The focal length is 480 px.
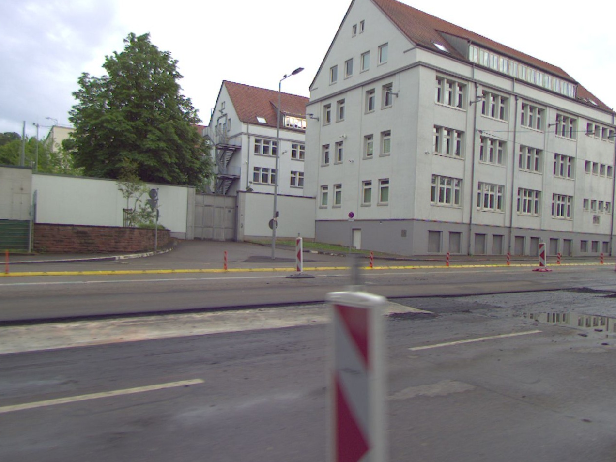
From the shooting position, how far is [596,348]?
6.60 metres

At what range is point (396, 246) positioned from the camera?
37.7m

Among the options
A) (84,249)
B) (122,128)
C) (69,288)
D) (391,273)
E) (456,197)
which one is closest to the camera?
(69,288)

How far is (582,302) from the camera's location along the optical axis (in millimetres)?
11510

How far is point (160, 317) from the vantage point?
8.03 meters

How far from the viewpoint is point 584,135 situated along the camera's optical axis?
5153 cm

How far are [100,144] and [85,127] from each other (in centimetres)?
167

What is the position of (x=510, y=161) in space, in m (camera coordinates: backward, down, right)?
(-43.89, -5.96, 17.94)

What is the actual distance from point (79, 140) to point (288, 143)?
32630mm

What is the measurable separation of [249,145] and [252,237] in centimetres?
2458

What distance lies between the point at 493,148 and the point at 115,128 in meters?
31.6

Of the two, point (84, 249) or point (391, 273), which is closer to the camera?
point (391, 273)

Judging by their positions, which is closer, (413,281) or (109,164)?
(413,281)

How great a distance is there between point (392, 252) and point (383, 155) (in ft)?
27.4

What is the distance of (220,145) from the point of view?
206ft

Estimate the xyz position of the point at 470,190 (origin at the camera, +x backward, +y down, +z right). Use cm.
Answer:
(-4070, -326, 1338)

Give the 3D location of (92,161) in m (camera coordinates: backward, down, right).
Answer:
(-38.39, -5.50, -17.86)

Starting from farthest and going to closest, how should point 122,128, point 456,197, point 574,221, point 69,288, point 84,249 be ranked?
point 574,221 → point 456,197 → point 122,128 → point 84,249 → point 69,288

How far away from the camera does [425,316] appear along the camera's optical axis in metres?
8.85

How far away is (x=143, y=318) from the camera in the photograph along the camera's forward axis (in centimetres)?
769

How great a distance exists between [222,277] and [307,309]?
471 cm

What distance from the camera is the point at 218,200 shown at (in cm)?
4194
